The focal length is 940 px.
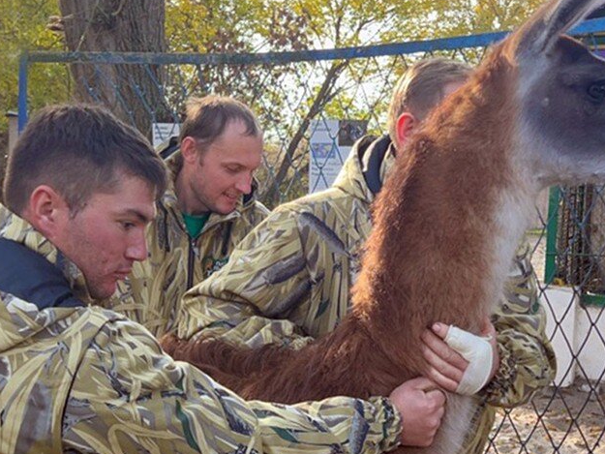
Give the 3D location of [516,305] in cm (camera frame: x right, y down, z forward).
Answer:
(58, 21, 257)

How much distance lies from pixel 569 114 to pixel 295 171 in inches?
76.7

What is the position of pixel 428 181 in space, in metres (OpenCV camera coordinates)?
(0.30, -0.11, 2.28)

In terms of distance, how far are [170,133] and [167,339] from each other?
1663mm

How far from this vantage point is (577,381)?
841 centimetres

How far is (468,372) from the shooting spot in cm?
218

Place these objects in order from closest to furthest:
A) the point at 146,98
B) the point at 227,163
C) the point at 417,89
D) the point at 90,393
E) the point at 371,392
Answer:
1. the point at 90,393
2. the point at 371,392
3. the point at 417,89
4. the point at 227,163
5. the point at 146,98

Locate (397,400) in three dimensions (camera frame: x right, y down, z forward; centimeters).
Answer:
(21, 39, 211)

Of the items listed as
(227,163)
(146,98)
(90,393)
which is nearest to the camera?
(90,393)

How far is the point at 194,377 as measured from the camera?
5.84 feet

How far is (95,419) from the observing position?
5.37ft

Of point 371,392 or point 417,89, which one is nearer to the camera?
point 371,392

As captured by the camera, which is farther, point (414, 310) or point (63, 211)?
point (414, 310)

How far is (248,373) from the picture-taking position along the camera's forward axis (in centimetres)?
241

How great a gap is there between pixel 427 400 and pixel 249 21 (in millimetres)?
12651

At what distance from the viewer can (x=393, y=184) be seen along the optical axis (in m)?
2.35

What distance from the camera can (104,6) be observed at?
17.1ft

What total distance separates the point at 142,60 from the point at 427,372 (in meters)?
2.18

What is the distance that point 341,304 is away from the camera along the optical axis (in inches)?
106

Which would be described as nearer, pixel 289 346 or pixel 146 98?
pixel 289 346

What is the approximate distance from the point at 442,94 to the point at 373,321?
0.76 meters

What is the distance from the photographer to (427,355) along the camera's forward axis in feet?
7.15

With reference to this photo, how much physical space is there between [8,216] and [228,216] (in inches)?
63.3
